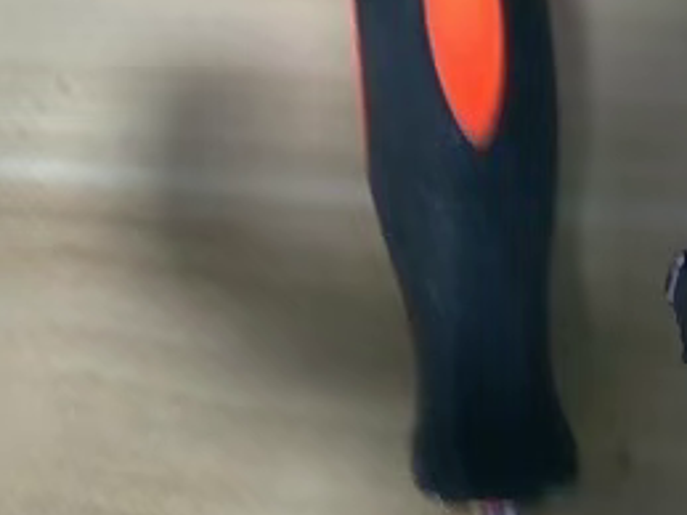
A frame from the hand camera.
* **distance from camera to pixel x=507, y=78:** 128mm
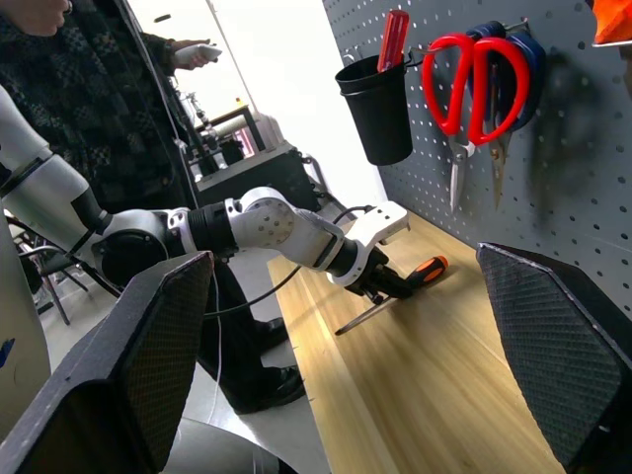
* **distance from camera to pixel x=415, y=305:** 504mm
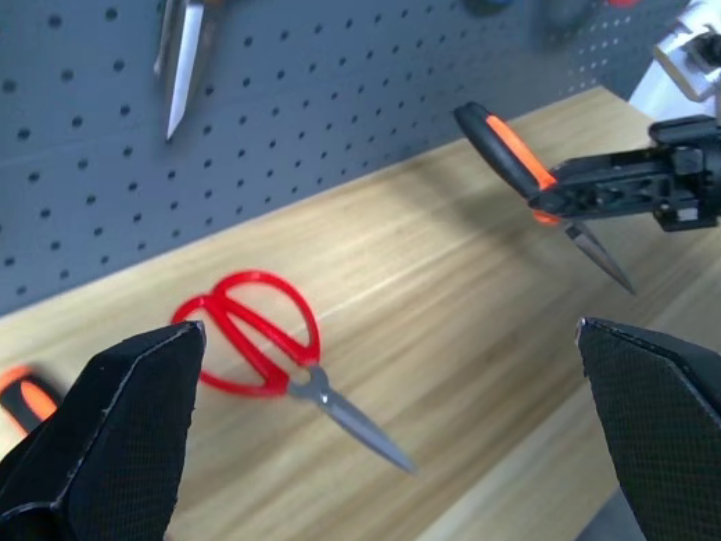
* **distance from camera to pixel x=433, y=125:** 475mm
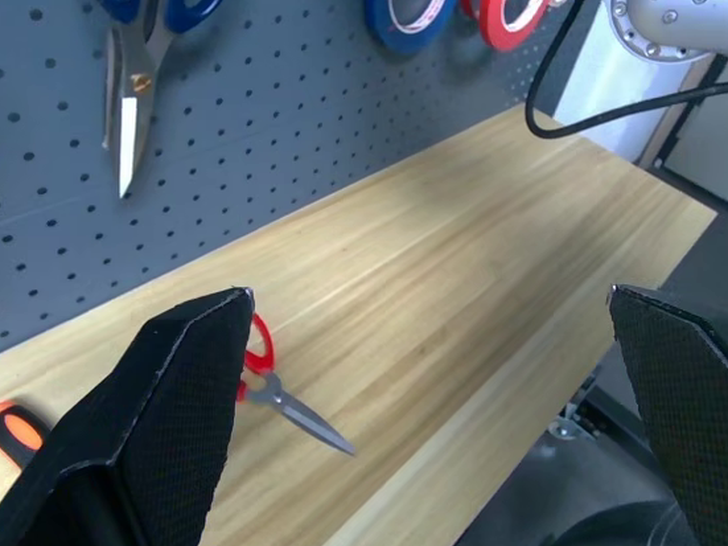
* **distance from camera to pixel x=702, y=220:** 583mm
